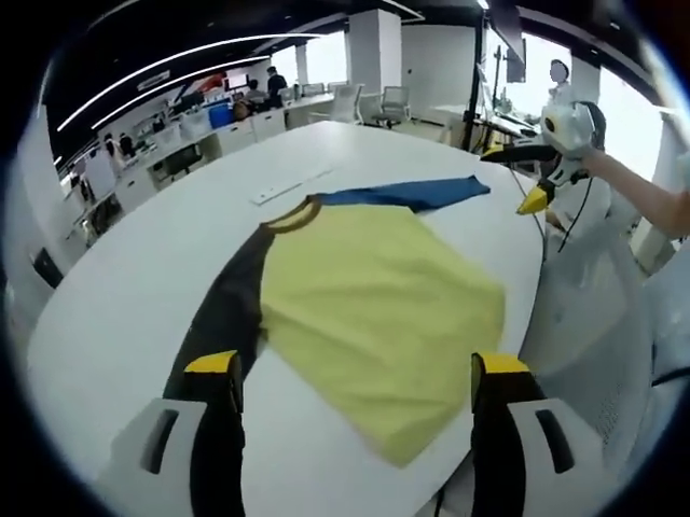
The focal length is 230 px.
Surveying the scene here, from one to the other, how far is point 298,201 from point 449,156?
54.3cm

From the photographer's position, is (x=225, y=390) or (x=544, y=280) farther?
(x=544, y=280)

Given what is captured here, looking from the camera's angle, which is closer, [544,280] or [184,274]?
[544,280]

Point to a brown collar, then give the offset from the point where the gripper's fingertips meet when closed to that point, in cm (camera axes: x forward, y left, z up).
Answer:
(293, 215), offset (31.6, 12.2, 13.3)

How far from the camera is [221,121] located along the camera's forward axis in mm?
1723

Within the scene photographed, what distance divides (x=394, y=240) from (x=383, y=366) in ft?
0.688

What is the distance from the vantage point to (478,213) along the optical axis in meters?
0.438

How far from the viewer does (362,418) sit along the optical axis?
18.7cm

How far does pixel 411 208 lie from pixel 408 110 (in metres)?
3.450

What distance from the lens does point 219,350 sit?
9.32 inches

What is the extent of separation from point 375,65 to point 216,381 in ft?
15.227

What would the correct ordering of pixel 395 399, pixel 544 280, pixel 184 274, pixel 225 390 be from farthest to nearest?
pixel 184 274
pixel 544 280
pixel 395 399
pixel 225 390

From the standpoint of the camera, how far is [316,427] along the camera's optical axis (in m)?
0.181

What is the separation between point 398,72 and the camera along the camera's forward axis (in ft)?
11.010

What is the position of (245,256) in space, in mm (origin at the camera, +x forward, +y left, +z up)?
(358, 189, 1)

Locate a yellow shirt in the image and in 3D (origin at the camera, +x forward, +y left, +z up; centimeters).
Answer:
(377, 307), at (27.9, -2.7, -6.2)

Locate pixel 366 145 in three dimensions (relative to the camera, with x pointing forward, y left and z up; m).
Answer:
(0.762, -0.036, 0.406)

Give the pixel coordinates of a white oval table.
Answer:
[129,312]

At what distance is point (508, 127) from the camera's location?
0.636 metres

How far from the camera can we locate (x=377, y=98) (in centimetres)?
305.7
